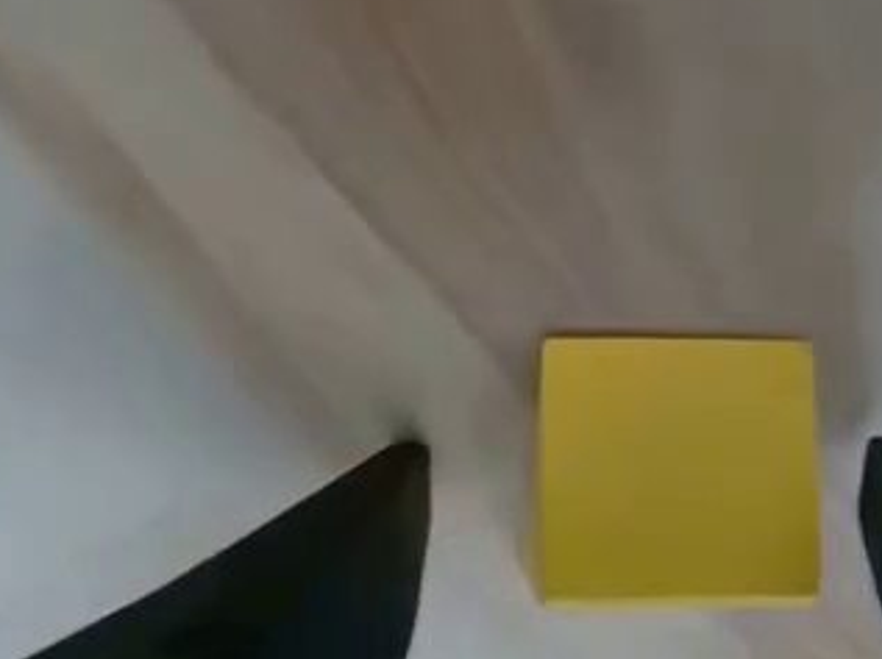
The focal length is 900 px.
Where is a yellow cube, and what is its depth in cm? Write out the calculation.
Location: (677, 468)
Edges: (535, 471), (816, 471)
Size in pixels = 816 − 535 = 281 px
Actual size ≈ 3.1 cm
Depth = focal length × actual size ÷ size in pixels = 900 × 3.1 ÷ 281 = 9.9 cm
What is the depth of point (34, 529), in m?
0.11
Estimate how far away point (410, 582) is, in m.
0.10
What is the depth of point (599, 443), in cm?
9.7
